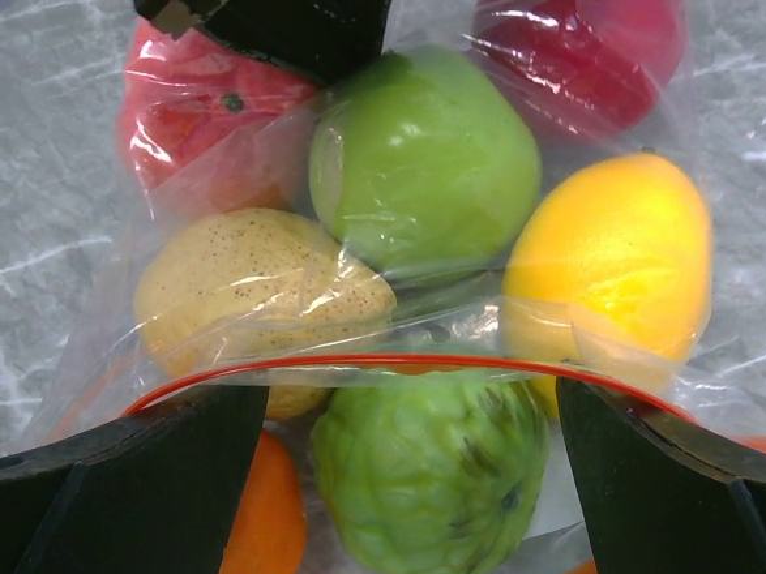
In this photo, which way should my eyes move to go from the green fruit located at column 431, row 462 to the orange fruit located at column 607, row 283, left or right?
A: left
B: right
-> B
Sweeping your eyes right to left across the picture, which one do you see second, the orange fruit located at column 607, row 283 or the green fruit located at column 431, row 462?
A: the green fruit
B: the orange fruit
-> A
